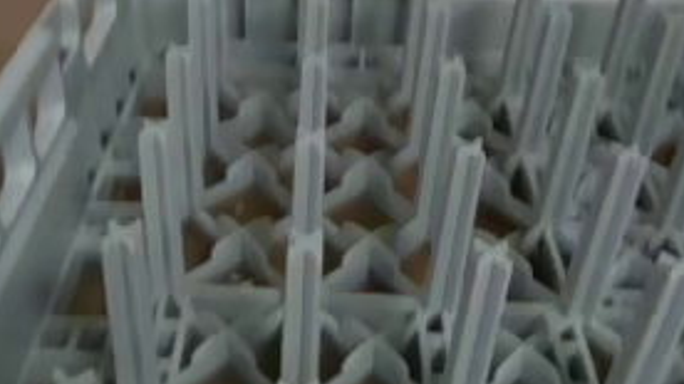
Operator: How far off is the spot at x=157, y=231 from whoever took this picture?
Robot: Its depth is about 29 centimetres.
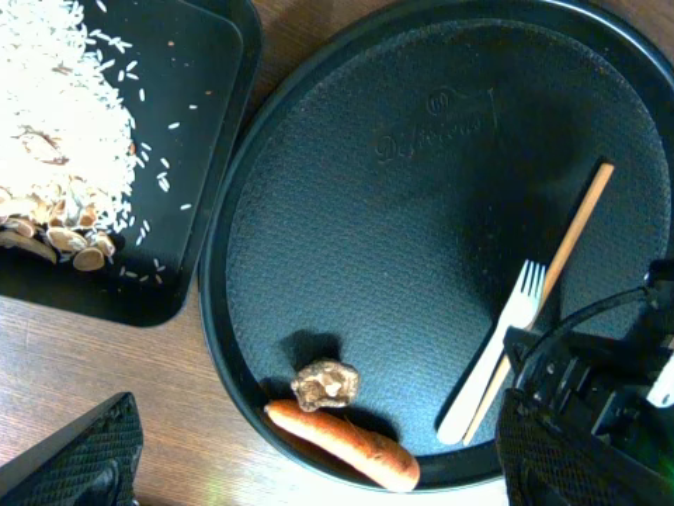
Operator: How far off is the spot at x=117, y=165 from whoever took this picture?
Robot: Its depth is about 26 centimetres.
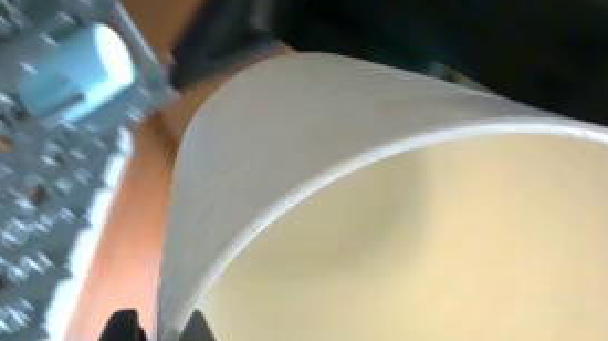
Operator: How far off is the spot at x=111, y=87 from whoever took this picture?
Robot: Its depth is about 60 centimetres.
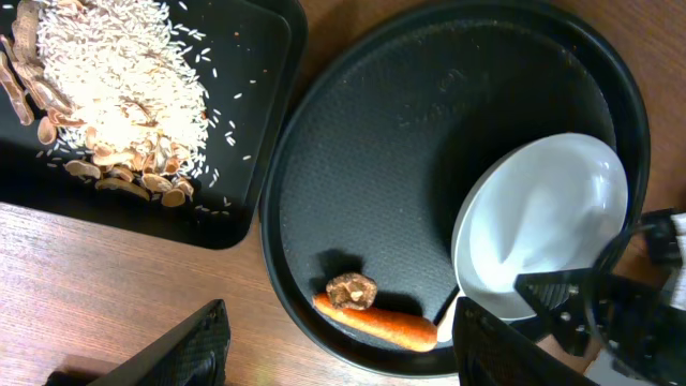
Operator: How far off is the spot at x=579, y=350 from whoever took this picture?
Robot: Its depth is about 26 centimetres.
